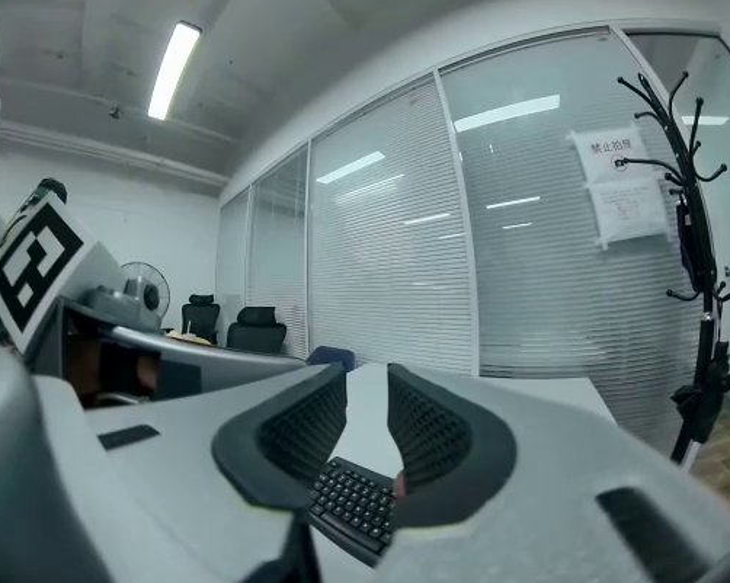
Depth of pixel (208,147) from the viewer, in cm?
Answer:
It's about 259.1 cm away.
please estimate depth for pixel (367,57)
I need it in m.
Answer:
I'd estimate 1.124 m.
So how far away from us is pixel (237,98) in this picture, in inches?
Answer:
I'd estimate 78.4 in.
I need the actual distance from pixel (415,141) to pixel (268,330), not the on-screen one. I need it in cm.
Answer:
approx 165.1 cm
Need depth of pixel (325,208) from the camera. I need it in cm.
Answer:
Looks like 141.6 cm.
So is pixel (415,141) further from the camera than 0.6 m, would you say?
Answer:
Yes.
